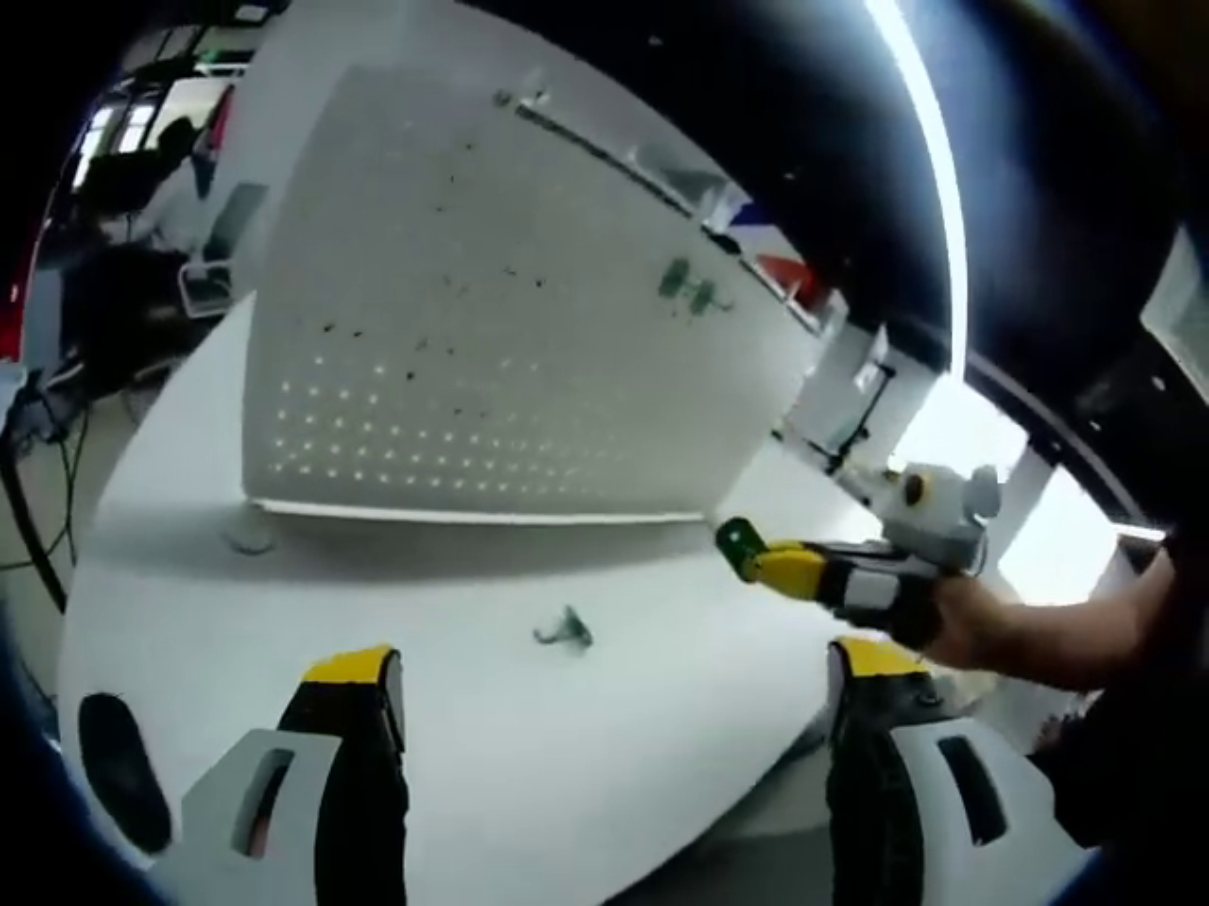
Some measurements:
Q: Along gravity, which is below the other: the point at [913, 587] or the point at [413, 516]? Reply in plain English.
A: The point at [413, 516] is lower.
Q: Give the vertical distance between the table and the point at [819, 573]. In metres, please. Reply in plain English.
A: It's 0.206 m up.
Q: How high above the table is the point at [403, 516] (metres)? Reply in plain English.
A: Its height is 0.000 m.
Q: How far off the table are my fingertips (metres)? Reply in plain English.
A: The tips are 0.191 m up.
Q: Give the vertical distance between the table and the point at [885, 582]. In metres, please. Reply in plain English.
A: It's 0.224 m up.
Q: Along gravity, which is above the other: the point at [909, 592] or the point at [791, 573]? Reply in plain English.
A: It's the point at [909, 592].
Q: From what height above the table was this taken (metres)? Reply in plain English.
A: It's 0.280 m up.
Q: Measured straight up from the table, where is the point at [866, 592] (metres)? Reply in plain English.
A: It's 0.214 m up.
